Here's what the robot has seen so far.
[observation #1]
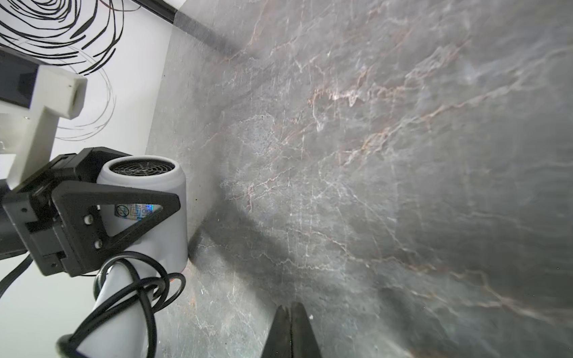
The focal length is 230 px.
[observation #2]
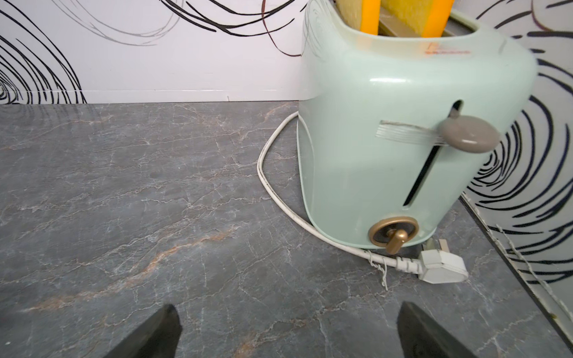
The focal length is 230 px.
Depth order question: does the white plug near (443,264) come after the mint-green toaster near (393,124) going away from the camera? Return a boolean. True
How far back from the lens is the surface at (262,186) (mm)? 284 millimetres.
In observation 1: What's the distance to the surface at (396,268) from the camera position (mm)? 98 millimetres.
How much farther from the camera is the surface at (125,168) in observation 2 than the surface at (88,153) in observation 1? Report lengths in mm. 75 millimetres.
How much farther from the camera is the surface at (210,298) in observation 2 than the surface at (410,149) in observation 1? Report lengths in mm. 92 millimetres.
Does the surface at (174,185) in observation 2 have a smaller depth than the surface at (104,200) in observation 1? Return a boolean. False
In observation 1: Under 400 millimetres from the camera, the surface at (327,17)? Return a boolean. True
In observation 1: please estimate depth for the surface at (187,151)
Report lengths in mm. 343 millimetres.
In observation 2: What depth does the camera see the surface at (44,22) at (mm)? 368 millimetres.
